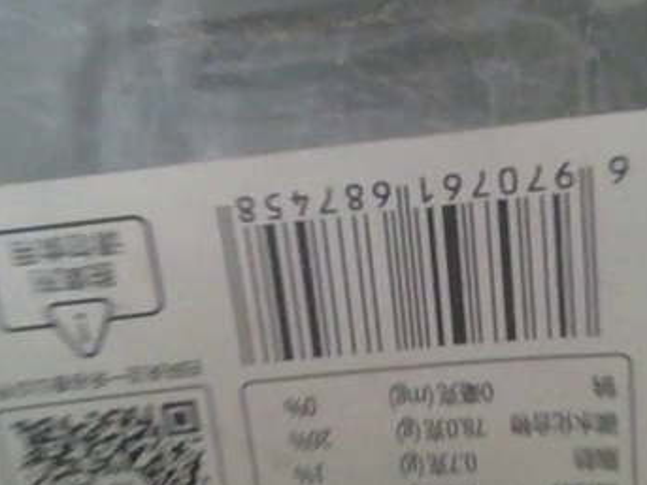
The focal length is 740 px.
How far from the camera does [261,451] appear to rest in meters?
0.116

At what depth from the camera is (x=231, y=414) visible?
116 mm

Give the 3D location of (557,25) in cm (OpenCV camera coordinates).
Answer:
(3.3, -3.0, 10.4)

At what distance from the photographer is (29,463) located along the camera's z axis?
0.119 m

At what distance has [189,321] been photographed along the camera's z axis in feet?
0.375

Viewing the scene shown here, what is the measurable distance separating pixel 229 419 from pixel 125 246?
0.103 feet

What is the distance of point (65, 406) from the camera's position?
11.8 cm

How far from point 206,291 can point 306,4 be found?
0.145ft

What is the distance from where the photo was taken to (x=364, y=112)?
0.355 ft

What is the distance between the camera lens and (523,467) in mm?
112

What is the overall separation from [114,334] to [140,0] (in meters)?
0.050

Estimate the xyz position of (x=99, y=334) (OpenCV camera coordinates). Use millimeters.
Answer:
(-35, 15, 116)

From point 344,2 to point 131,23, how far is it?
0.102 ft

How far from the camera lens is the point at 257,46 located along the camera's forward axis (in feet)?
0.358

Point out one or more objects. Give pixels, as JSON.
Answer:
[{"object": "clear bottle", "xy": [359, 144]}]
